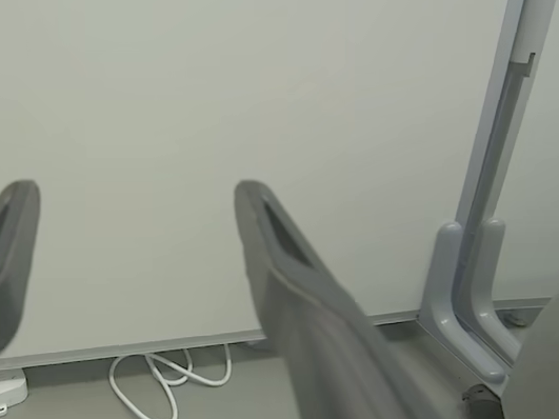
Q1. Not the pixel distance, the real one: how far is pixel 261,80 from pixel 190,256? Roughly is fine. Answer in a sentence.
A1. It comes to 10 inches.

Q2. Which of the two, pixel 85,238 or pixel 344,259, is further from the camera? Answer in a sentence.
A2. I think pixel 344,259.

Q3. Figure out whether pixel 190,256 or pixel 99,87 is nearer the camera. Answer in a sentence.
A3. Pixel 99,87 is the nearer one.

